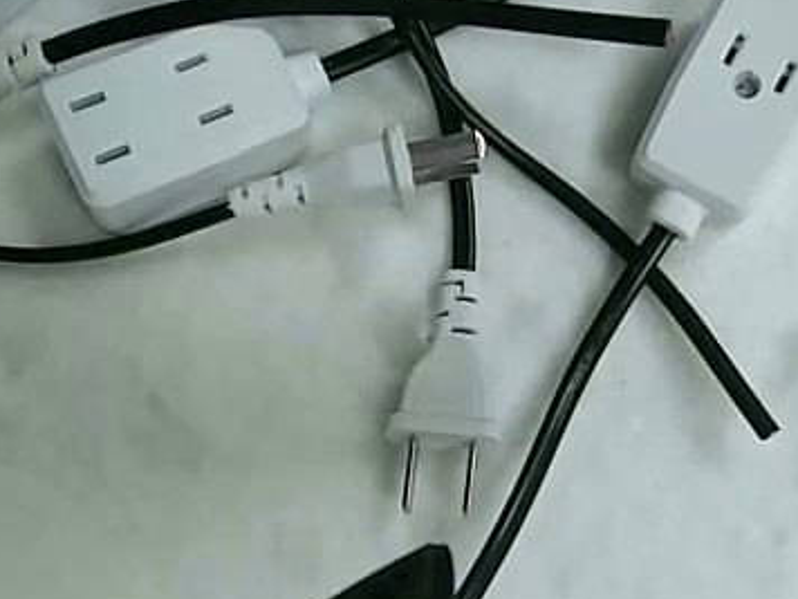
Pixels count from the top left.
Q1. How long is the multi-slot outlet block at pixel column 178, row 120 please?
(a) 5cm
(b) 4cm
(c) 12cm
(d) 8cm
A1. a

Q2. How far is the square outlet socket at pixel column 738, row 66 from me, looking through this camera?
(a) 21cm
(b) 11cm
A2. a

